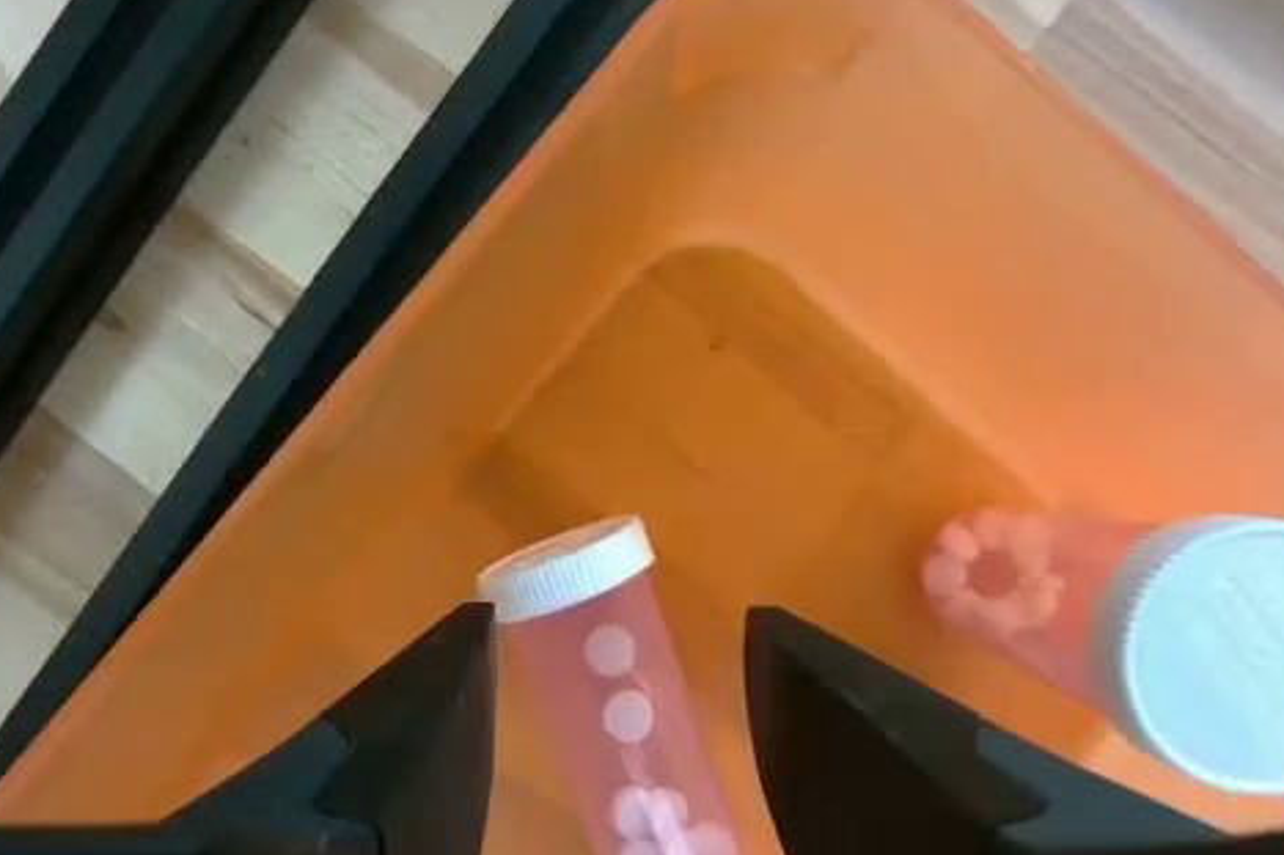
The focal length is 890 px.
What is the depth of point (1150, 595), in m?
0.082
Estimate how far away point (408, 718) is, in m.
0.074
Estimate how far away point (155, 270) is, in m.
0.152
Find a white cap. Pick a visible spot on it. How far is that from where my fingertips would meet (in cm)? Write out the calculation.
Where the fingertips would meet: at (623, 642), depth ≈ 11.0 cm
White cap: at (1252, 628), depth ≈ 8.1 cm
Forward = object depth - fingertip depth = 8.1 - 11.0 = -2.9 cm
Right of the fingertips ≈ 5.6 cm
Down from the fingertips ≈ -0.6 cm
Straight-line distance = √(forward² + right² + down²) = √((-2.9)² + 5.6² + (-0.6)²) = 6.3 cm
